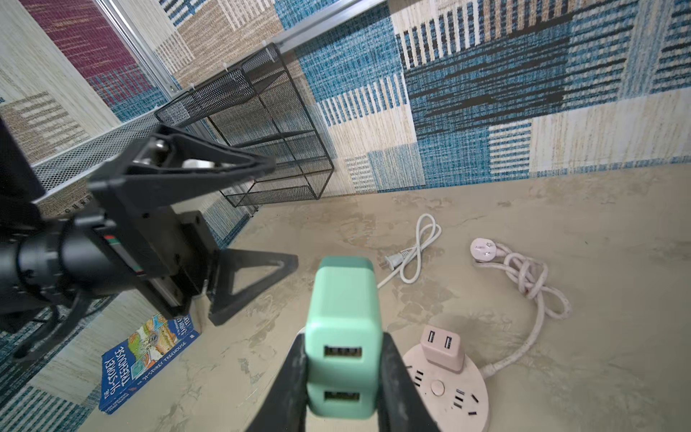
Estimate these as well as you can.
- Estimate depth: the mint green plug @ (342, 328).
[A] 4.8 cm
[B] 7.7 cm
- [B] 7.7 cm
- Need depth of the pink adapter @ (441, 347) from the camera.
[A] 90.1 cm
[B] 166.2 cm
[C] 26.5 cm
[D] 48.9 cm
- [C] 26.5 cm
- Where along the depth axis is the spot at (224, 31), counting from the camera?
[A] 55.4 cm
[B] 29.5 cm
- [A] 55.4 cm
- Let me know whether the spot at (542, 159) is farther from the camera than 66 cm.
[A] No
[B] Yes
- [A] No
